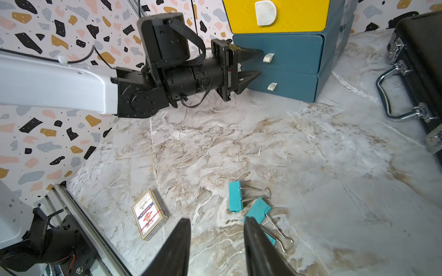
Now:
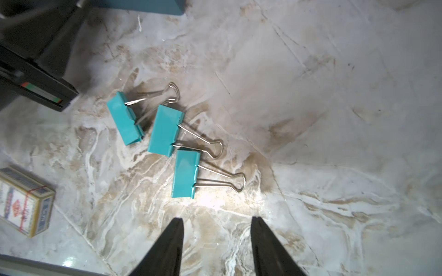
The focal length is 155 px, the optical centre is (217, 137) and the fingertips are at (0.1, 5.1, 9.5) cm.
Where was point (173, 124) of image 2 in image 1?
[262, 212]
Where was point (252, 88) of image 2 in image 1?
[323, 214]
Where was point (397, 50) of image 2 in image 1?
out of view
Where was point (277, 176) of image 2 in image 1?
out of view
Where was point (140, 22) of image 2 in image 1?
[260, 151]
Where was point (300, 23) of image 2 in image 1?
[362, 189]
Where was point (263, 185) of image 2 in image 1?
out of view
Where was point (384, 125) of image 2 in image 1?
out of view
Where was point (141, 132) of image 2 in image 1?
[242, 207]
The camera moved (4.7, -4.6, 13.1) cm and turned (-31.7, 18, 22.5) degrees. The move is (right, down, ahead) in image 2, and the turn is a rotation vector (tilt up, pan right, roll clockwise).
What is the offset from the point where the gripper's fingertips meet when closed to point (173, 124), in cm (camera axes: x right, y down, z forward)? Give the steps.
Match in image 1: (262, 212)
Lens distortion: small
Corrected for the turn = (262, 212) rotated by (31.7, -18, -22.5) degrees = (217, 110)
Parallax in x = 217 - 173 = 44 px
Pixels from centre = 217 - 217 = 0 px
Depth = (focal length * move right - pixels from centre * move ahead) / parallax = (155 * 4.7 - 0 * 13.1) / 44 = (728.5 - 0) / 44 = 728.5 / 44 = 16.6 cm
Right of the camera ~ -4.7 cm
Down from the camera ~ -1.2 cm
Offset = (right, down, depth) - fingertips = (-4.7, -1.2, 16.6) - (0.1, 5.1, 9.5) = (-4.8, -6.3, 7.1) cm
If I closed now, would that point be between the fingertips? no
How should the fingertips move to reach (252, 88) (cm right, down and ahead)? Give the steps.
Match in image 1: (323, 214)
Lens distortion: small, but non-square pixels can throw off triangulation
Estimated depth ~ 16.3 cm
Right of the camera ~ 3.7 cm
Down from the camera ~ -4.8 cm
Offset = (right, down, depth) - fingertips = (3.7, -4.8, 16.3) - (0.1, 5.1, 9.5) = (3.6, -9.9, 6.8) cm
If I closed now, would that point be between the fingertips? no
